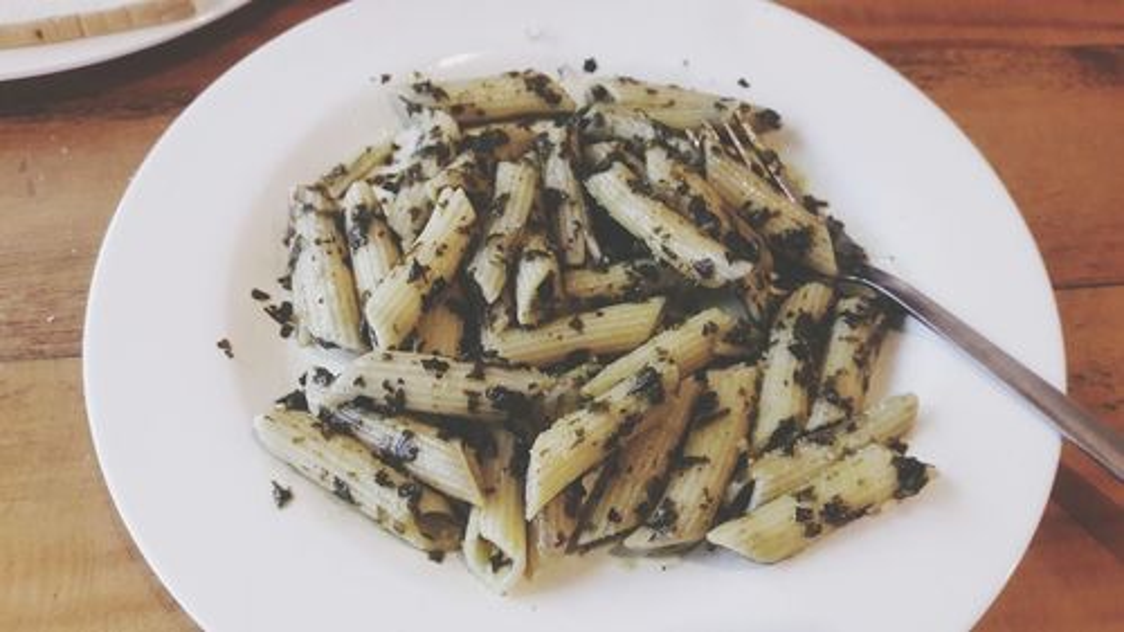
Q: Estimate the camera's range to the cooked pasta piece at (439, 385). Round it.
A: 45 cm
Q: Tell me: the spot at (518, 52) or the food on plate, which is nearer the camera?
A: the food on plate
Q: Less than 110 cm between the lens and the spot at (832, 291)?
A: yes
